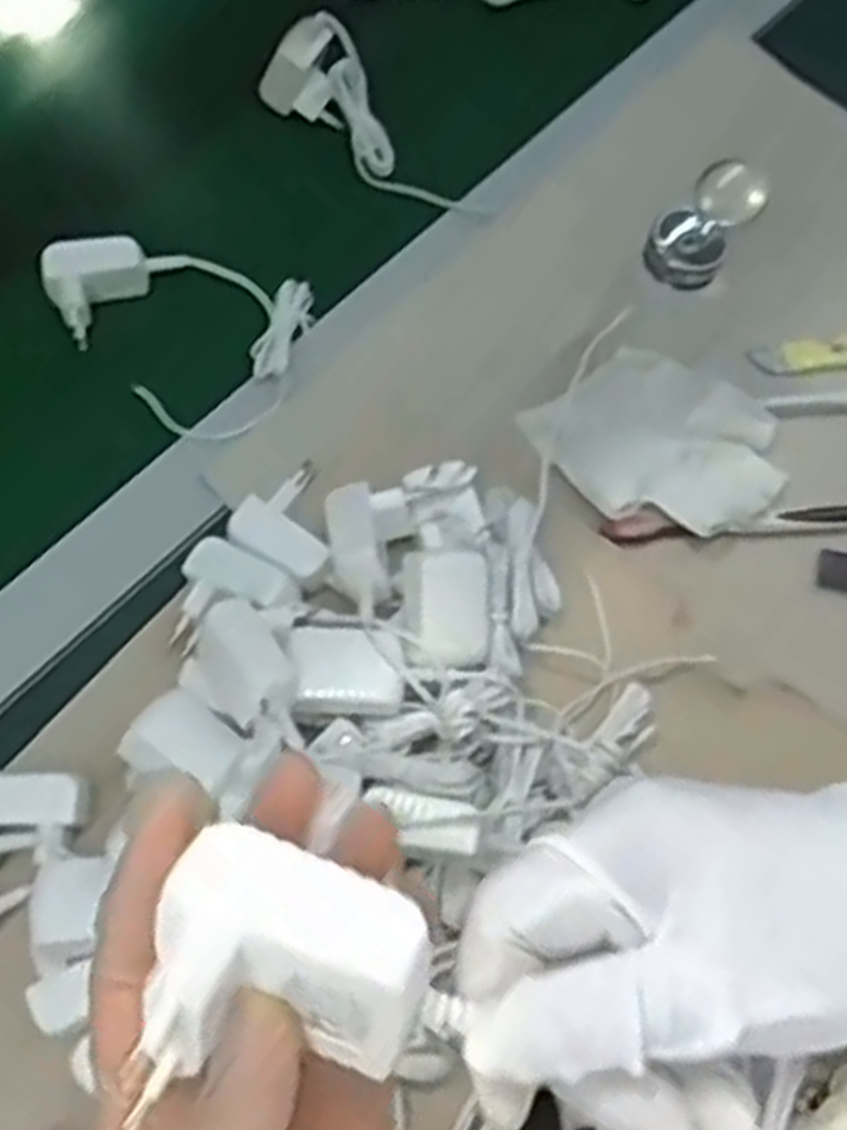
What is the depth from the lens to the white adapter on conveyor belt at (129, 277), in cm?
68.9
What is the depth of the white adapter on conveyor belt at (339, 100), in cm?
75.1
